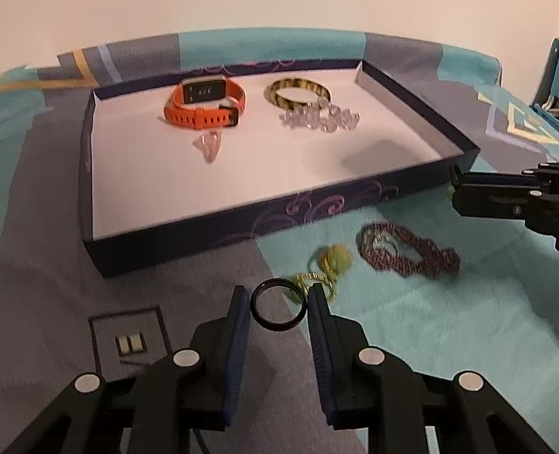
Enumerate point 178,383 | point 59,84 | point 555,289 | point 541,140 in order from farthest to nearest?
point 541,140 → point 59,84 → point 555,289 → point 178,383

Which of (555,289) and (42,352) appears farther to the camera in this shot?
(555,289)

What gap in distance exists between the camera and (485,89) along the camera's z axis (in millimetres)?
442

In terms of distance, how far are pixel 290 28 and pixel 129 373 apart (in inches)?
15.82

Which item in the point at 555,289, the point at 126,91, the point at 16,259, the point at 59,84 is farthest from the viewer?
the point at 59,84

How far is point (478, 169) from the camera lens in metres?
0.274

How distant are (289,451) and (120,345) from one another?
0.091 metres

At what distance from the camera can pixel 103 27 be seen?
11.00 inches

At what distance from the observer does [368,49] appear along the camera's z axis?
1.334ft

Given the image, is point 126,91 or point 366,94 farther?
point 366,94

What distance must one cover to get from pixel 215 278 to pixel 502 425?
148 millimetres

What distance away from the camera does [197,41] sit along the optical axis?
12.68 inches

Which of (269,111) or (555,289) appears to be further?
(269,111)

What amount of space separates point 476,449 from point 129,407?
77mm

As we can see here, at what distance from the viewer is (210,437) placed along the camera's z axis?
0.118 meters

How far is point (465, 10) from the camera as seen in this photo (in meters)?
0.419

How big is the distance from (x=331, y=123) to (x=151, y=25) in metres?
0.236

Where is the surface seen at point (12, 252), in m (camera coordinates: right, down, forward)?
(-0.168, 0.019, 0.157)

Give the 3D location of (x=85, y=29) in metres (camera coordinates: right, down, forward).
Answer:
(-0.217, -0.217, 0.271)

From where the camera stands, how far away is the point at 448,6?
1.331ft

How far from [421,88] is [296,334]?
37.3 centimetres

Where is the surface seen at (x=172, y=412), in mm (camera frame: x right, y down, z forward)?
(-23, 40, 60)

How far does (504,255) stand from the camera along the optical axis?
20.4 centimetres
